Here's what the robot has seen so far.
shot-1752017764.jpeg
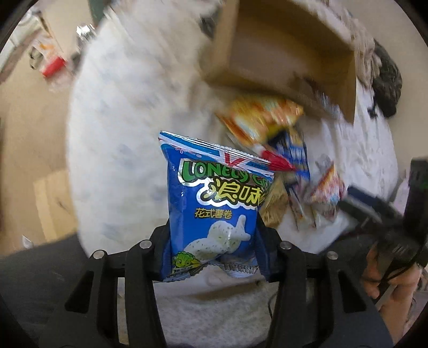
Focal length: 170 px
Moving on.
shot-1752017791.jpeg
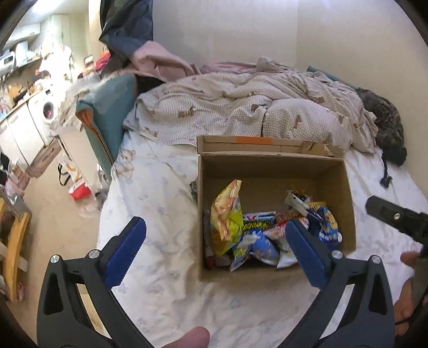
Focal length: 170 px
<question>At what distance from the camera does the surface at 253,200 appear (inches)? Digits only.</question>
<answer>12.7</answer>
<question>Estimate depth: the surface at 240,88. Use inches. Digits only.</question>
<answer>23.6</answer>
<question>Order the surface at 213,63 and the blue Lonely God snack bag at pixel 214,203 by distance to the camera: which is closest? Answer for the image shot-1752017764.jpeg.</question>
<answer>blue Lonely God snack bag at pixel 214,203</answer>
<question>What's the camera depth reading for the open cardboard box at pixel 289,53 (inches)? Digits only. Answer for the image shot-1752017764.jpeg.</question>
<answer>10.1</answer>
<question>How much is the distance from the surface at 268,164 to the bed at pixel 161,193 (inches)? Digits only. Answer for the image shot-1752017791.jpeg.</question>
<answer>10.2</answer>
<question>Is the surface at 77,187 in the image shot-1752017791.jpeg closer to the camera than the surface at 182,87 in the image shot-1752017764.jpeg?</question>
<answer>No</answer>
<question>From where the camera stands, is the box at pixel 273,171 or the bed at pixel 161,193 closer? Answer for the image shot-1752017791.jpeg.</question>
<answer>box</answer>
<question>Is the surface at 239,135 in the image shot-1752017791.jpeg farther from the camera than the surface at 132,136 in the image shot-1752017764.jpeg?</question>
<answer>Yes</answer>
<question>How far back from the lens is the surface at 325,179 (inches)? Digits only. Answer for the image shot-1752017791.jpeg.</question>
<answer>12.3</answer>
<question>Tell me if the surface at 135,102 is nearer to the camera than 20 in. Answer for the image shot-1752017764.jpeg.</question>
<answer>Yes</answer>
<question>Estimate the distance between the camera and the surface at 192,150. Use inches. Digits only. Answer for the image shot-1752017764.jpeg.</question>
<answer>3.7</answer>
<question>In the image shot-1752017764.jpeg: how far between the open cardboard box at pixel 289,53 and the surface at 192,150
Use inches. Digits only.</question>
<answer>13.1</answer>
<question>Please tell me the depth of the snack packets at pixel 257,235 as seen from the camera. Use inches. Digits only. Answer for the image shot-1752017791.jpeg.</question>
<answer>9.5</answer>
